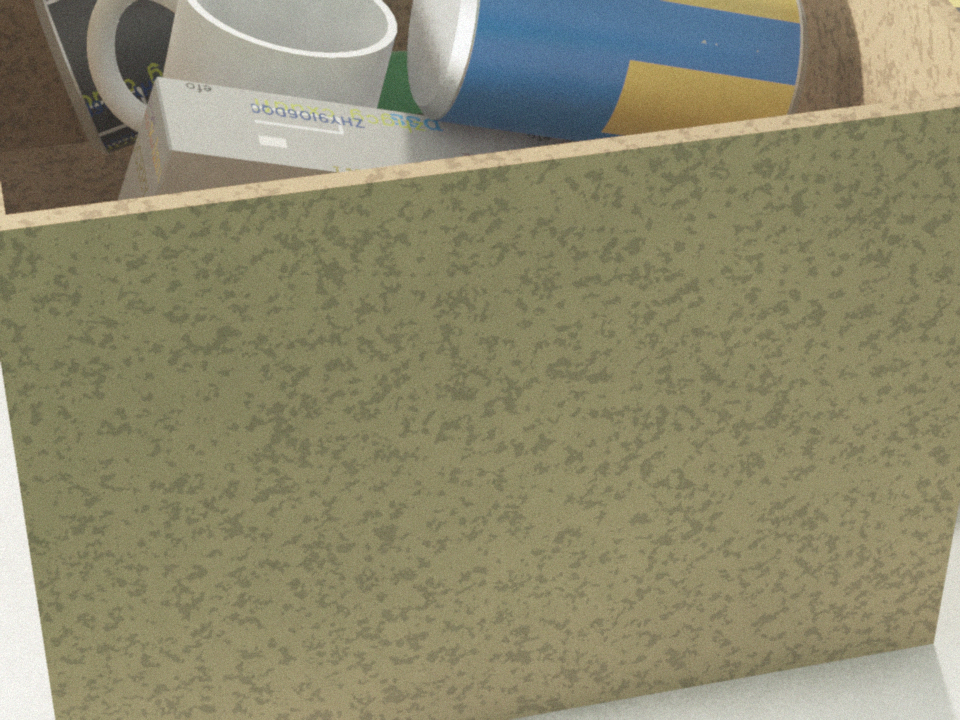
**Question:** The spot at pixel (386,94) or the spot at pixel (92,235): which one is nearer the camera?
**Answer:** The spot at pixel (92,235), I think.

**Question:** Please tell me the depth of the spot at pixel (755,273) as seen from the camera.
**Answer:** About 66.9 cm from the camera.

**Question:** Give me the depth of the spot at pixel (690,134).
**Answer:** Roughly 63.8 cm from the viewpoint.

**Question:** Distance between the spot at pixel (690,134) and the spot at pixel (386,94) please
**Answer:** roughly 34.9 cm

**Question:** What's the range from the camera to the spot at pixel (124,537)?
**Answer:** Around 67.1 cm.

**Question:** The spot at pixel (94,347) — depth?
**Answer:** The depth is 62.7 cm.

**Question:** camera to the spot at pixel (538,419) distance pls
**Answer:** Maybe 68.3 cm.

